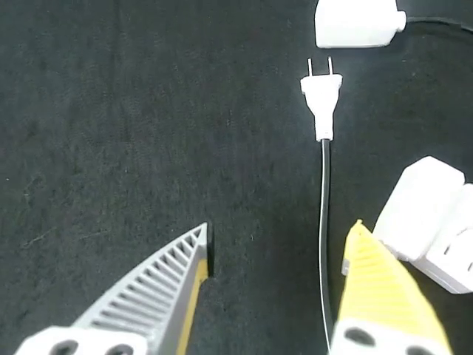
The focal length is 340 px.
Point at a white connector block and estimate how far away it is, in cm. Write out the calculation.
Position in the image: (347, 24)
Opposite edges: (315, 24), (405, 24)
Span in the image = 405 - 315 = 90 px
True span ~ 5.7 cm
Distance = focal length * true span / span in the image = 340 * 5.7 / 90 = 21.5 cm
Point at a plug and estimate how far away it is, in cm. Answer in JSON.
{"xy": [321, 89], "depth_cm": 20.6}
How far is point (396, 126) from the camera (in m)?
0.20
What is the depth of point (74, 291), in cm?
18.8
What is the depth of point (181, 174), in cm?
20.4
